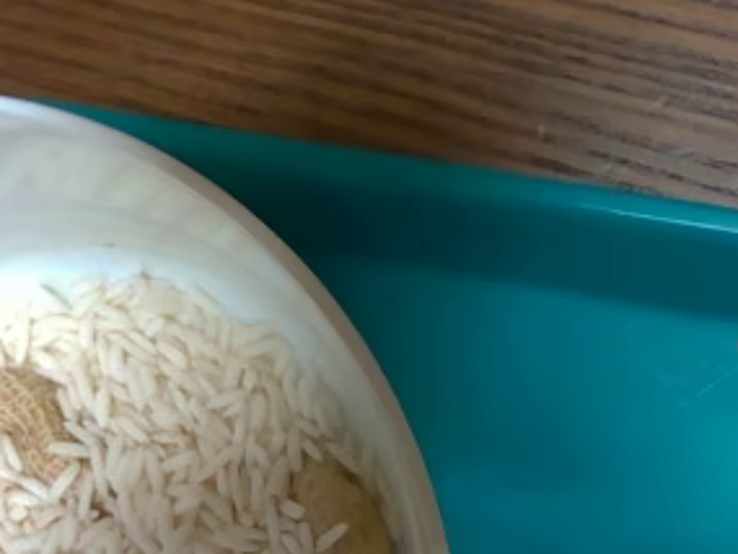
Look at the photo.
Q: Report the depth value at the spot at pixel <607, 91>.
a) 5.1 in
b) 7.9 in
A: a)
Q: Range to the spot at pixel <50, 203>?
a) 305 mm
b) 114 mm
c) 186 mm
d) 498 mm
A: b)
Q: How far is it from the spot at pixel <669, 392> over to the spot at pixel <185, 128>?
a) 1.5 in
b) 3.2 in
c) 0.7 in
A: b)
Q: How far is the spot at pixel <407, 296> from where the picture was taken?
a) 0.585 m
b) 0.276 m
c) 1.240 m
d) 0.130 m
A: d)
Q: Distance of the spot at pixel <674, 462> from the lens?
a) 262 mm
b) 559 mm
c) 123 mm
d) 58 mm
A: c)
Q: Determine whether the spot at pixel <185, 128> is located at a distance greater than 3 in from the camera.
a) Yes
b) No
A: a)
